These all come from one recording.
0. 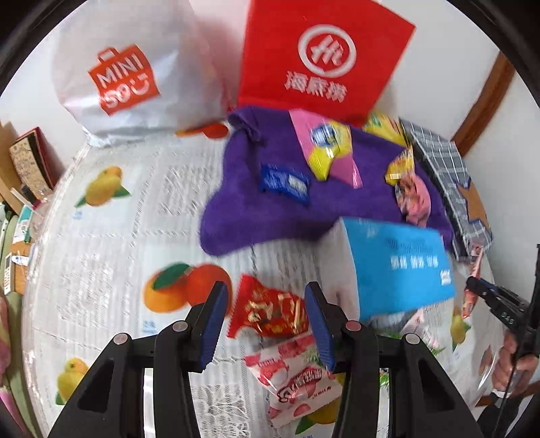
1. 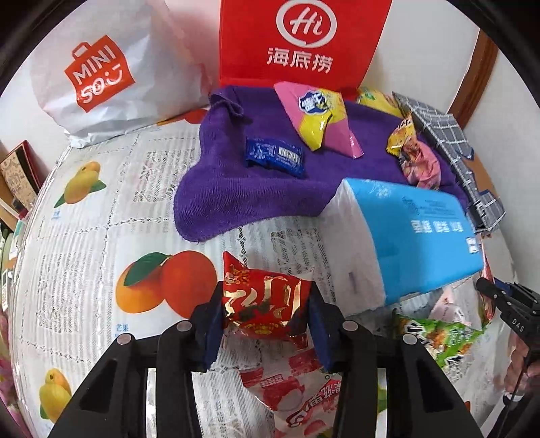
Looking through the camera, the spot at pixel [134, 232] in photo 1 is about 15.0 cm away.
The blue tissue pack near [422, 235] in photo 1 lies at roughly 10.9 cm from the camera.
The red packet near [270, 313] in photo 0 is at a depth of 15.4 cm.
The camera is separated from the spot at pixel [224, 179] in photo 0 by 19.4 cm.
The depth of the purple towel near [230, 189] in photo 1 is 14.0 cm.
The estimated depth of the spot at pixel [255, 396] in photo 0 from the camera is 13.3 cm.
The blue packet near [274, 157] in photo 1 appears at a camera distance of 18.3 cm.
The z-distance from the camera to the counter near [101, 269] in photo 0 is 15.7 cm.
